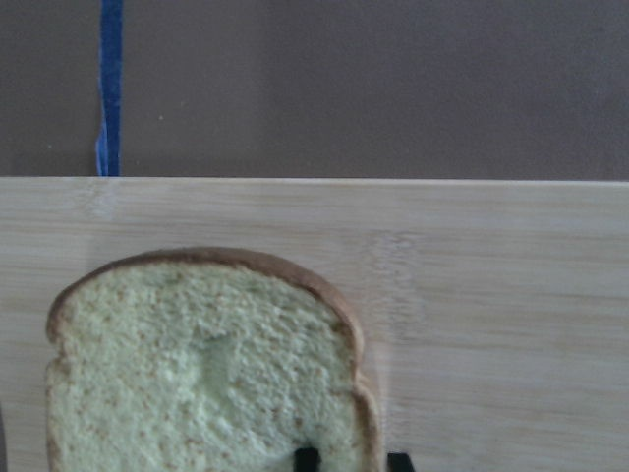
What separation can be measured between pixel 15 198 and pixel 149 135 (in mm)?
56

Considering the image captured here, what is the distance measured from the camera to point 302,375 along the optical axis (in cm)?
13.8

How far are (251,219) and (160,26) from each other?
0.286ft

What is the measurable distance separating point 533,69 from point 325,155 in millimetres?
76

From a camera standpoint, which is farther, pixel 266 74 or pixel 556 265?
pixel 266 74

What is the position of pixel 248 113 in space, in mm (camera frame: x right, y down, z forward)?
(-26, -46, 173)

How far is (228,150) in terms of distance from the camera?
0.575ft

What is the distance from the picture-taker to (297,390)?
0.138 m

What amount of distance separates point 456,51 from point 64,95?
0.155 meters

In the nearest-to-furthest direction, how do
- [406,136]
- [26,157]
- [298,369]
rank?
[298,369] → [406,136] → [26,157]

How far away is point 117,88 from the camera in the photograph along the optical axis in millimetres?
182

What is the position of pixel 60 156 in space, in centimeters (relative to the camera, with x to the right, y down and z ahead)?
(-10.6, -3.2, 18.9)

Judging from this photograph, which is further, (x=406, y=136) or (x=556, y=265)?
(x=406, y=136)

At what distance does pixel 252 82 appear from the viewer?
0.565 ft

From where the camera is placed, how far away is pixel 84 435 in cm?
15.3

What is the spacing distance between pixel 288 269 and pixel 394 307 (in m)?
0.038

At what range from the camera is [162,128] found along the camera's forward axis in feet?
0.590

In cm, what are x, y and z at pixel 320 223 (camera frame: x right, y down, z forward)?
(0.2, -0.4, 15.5)

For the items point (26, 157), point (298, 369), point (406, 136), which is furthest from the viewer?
point (26, 157)

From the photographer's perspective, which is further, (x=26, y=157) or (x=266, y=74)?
(x=26, y=157)

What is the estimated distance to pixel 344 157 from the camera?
167mm

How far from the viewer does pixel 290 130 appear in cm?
17.0

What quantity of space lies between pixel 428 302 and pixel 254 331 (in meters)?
0.057
